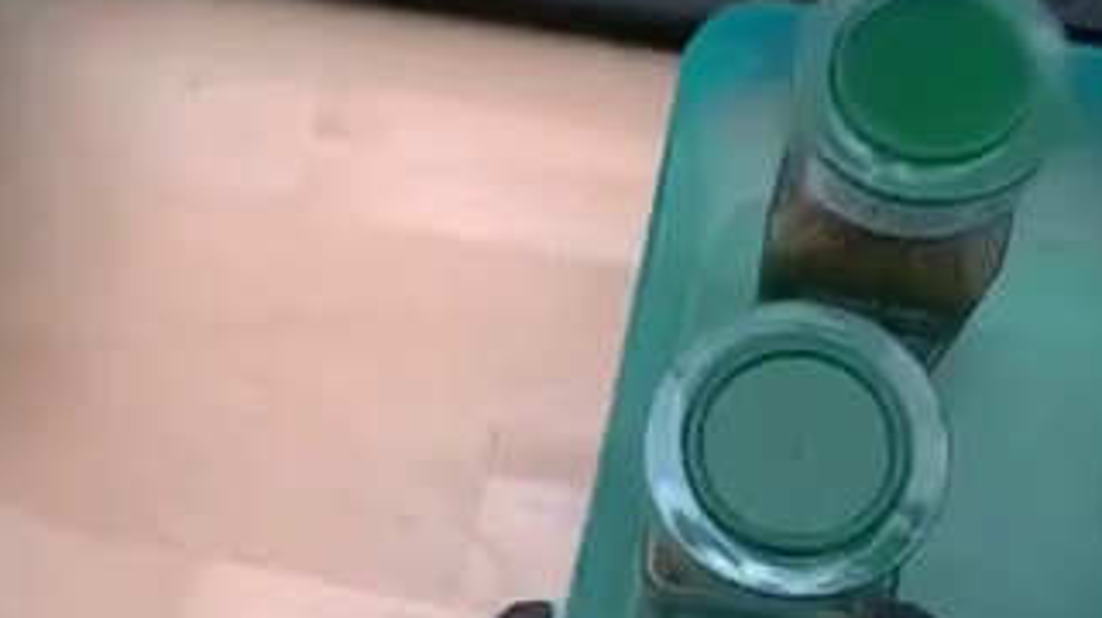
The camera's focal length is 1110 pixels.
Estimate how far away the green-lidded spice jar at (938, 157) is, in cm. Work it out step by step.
True size: about 3.9 cm
Opposite edges: (793, 100), (1023, 191)
Apparent size = sqrt((1023 - 793)^2 + (191 - 100)^2) = 247 px
Depth = focal length * true size / apparent size = 1110 * 3.9 / 247 = 17.5 cm
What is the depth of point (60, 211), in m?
0.303
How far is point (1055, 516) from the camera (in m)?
0.264
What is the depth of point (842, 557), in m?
0.159
